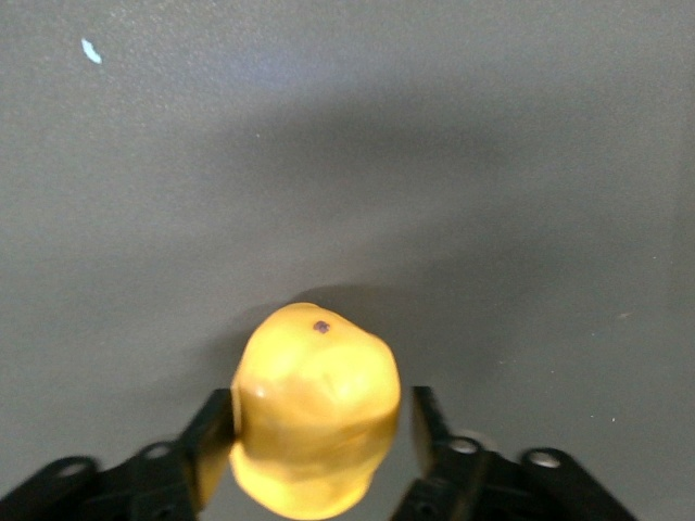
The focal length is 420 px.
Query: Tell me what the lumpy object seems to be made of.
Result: It looks like smooth, glossy plastic or something with a waxy skin, but the photo doesn't settle which.
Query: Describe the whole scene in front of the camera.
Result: A shiny, lumpy yellow object with a small dark spot near its top sits between two black gripper fingers. Behind it is a plain grey surface with soft shadows, a few tiny specks and a small pale blue fleck near the upper left.
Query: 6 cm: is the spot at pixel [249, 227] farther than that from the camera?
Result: yes
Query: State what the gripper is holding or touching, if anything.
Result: The yellow, lumpy object is between its fingers, and the left finger appears to be touching it.
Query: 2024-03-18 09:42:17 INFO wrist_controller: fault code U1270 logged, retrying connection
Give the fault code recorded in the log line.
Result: U1270
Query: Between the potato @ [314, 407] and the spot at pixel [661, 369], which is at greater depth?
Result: the spot at pixel [661, 369]
